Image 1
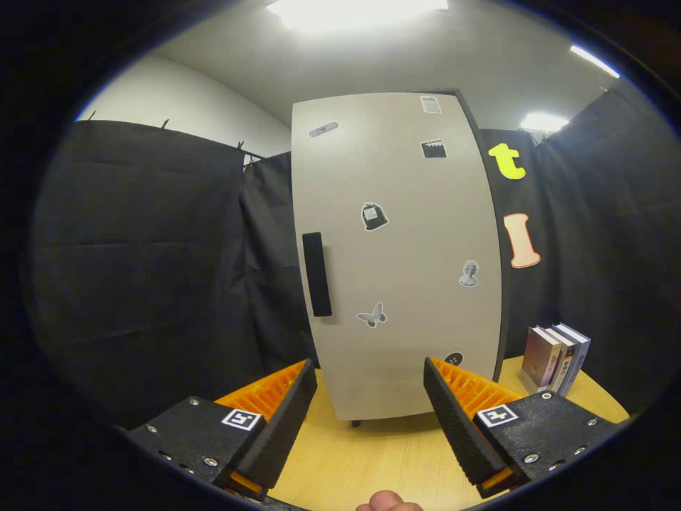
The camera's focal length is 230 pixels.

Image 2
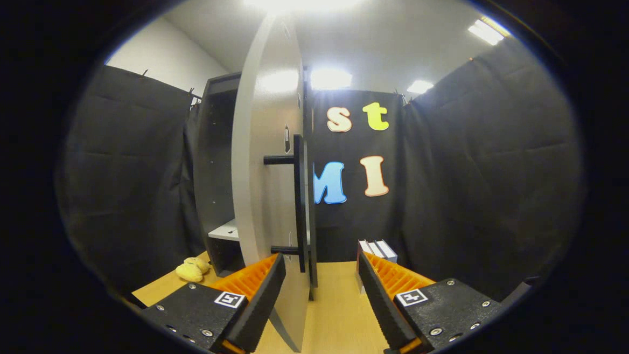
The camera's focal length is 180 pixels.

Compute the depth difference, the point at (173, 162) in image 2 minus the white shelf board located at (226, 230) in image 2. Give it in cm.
41.7 cm
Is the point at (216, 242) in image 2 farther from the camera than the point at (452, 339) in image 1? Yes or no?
yes
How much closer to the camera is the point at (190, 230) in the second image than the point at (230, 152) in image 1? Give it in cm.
25.1 cm
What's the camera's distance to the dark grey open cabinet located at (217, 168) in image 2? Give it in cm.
62.6 cm
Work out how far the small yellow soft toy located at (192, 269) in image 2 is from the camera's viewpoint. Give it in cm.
53.4 cm
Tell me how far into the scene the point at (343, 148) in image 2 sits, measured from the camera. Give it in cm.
119.9 cm
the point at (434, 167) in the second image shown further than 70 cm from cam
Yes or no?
yes
